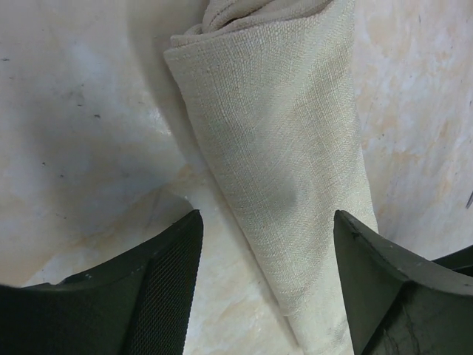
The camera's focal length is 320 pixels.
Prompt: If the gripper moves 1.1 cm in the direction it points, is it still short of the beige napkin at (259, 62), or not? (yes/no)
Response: Yes.

